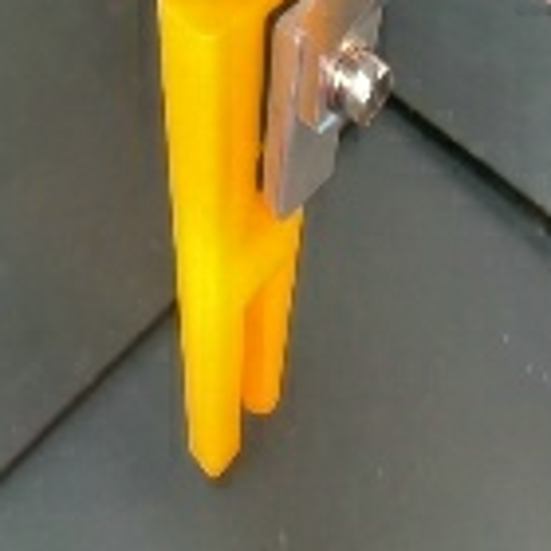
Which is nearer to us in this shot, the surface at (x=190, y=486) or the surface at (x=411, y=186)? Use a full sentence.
Depth-wise, of the surface at (x=190, y=486) and the surface at (x=411, y=186), the nearer is the surface at (x=190, y=486).
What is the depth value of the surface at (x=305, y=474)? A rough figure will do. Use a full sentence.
Relative to the camera, the surface at (x=305, y=474) sits at a depth of 25 cm.
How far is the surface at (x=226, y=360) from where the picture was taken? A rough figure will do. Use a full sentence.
The surface at (x=226, y=360) sits 19 cm from the camera.
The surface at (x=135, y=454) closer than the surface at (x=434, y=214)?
yes
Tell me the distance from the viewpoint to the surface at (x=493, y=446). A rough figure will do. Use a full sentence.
In camera coordinates, the surface at (x=493, y=446) has a depth of 26 cm.
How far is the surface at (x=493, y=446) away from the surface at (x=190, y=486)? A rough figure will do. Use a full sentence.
The estimated distance from the surface at (x=190, y=486) to the surface at (x=493, y=446) is 12 cm.
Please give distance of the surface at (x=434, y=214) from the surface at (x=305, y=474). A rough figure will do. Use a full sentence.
The vector from the surface at (x=434, y=214) to the surface at (x=305, y=474) has a length of 12 cm.
